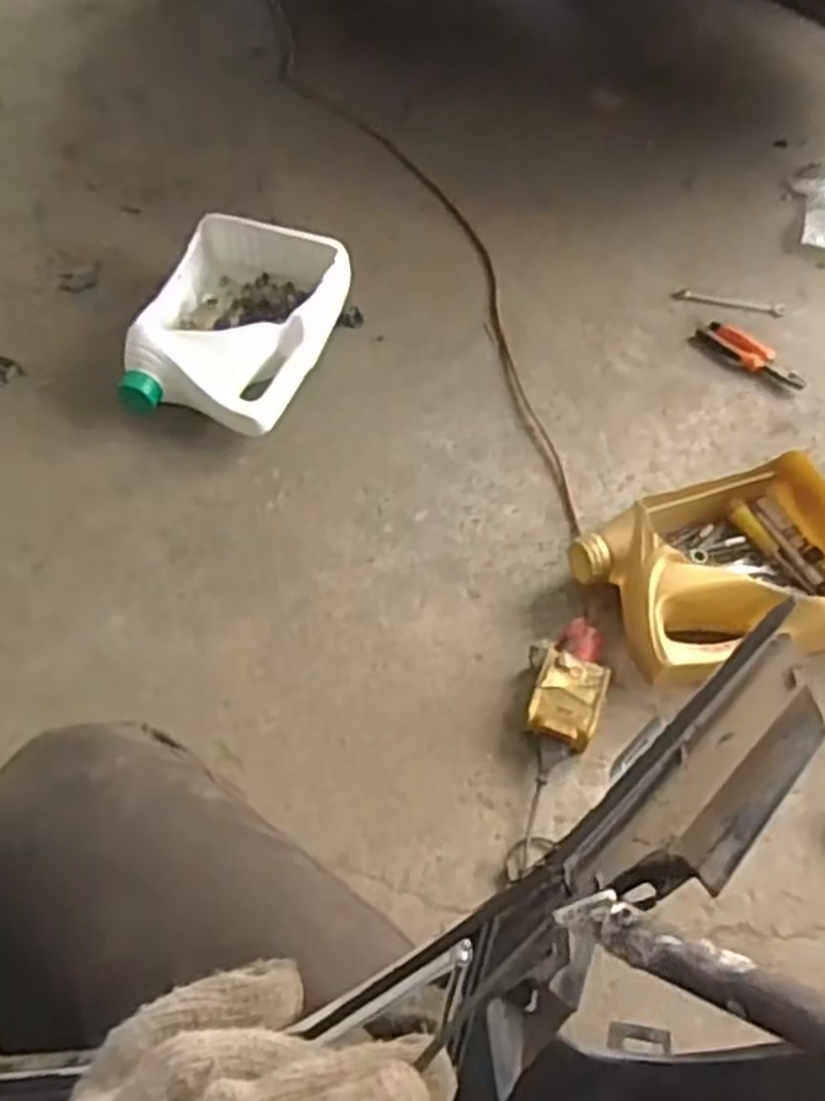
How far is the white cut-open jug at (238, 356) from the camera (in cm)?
111.8
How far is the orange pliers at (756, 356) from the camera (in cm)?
118.7
